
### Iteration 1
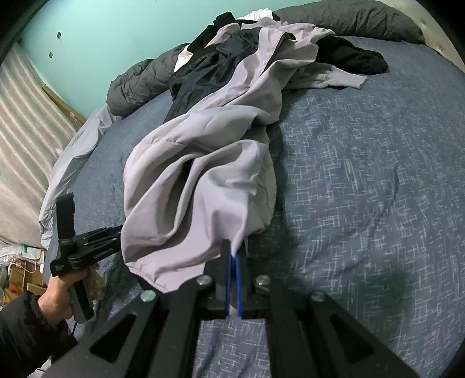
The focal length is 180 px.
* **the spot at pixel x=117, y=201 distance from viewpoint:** 38.7 centimeters
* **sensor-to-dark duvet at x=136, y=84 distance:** 70.4 centimeters
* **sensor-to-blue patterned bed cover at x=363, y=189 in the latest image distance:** 15.1 centimeters

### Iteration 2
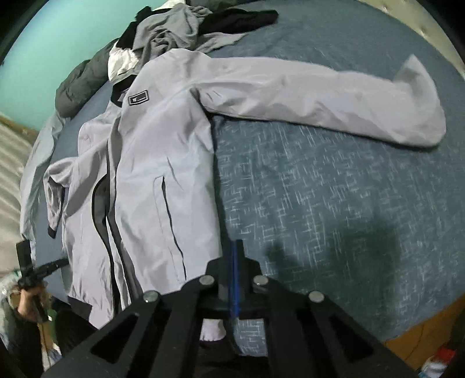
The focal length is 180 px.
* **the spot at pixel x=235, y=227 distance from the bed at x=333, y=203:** 10.5 centimeters
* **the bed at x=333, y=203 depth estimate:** 15.9 centimeters
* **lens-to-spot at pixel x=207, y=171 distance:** 21.4 centimeters
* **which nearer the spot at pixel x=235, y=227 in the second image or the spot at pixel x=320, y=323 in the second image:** the spot at pixel x=320, y=323 in the second image
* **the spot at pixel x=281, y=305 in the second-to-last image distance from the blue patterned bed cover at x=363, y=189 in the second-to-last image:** 15.7 centimeters

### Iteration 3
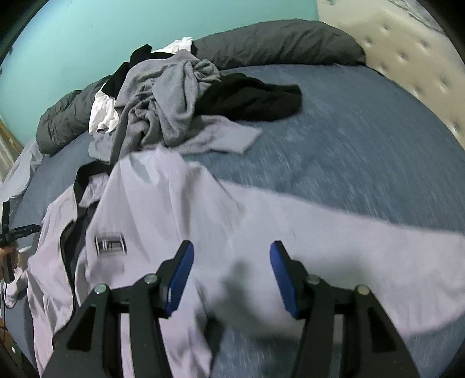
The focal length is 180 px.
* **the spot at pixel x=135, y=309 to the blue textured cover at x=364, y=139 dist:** 39.0 centimeters
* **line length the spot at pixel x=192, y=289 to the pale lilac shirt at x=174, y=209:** 9.6 centimeters
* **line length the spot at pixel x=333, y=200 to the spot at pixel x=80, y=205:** 47.2 centimeters
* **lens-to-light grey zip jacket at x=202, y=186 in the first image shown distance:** 13.5 centimeters
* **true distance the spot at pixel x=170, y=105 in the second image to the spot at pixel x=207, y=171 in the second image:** 13.7 centimeters
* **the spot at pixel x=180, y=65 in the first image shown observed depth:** 58.9 centimeters
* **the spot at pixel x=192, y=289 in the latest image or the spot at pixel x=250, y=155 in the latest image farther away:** the spot at pixel x=250, y=155 in the latest image
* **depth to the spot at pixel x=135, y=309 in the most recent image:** 5.7 centimeters
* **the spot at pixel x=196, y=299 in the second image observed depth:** 6.8 centimeters
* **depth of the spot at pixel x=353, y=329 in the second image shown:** 4.2 centimeters
